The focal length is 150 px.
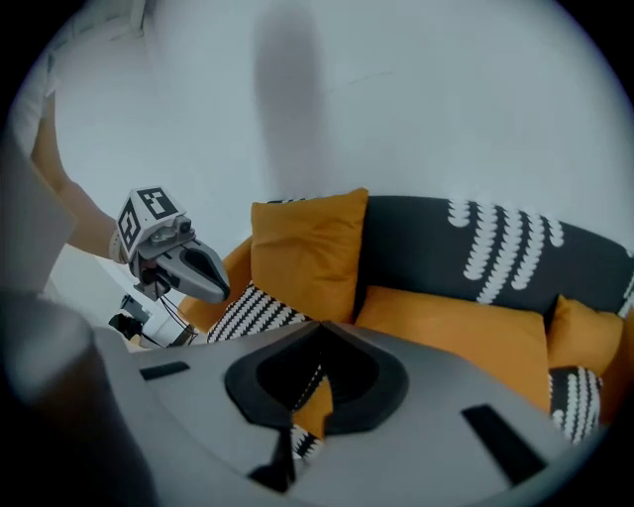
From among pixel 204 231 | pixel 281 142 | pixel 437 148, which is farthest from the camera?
pixel 204 231

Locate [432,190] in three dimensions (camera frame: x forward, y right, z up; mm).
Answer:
(307, 276, 148)

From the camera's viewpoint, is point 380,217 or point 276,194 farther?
point 276,194

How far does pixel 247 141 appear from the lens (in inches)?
20.43

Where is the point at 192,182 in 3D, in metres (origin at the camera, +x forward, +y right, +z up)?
(0.885, -0.990, 0.520)

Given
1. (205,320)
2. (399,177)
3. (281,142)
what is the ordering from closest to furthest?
(399,177), (281,142), (205,320)

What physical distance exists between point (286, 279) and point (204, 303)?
1.539 ft

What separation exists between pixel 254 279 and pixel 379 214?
22.26 inches

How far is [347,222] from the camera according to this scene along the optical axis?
13.46 inches

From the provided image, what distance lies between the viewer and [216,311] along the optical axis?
1.981ft

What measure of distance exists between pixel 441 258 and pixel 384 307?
183 millimetres

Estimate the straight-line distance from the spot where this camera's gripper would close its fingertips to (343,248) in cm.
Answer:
26.3

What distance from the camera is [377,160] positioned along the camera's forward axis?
0.340 m

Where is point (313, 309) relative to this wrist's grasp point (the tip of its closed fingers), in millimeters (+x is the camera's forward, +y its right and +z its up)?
(313, -16, -121)

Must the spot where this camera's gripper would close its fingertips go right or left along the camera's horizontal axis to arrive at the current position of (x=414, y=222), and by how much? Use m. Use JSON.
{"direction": "right", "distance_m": 0.234}

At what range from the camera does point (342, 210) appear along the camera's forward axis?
13.44 inches

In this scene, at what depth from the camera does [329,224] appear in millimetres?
357

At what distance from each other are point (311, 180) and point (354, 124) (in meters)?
0.240

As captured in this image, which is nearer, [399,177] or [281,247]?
[399,177]

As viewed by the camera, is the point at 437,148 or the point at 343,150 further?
the point at 343,150

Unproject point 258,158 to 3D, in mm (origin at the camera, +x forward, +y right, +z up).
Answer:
(561, -273, 395)

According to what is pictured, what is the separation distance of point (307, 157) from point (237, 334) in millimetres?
703

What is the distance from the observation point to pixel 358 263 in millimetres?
394

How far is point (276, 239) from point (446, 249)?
47.6 cm

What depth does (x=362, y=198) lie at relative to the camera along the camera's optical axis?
333 mm

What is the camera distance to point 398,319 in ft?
0.955

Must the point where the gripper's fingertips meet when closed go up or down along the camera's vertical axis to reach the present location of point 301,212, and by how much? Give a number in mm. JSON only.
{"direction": "up", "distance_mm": 159}
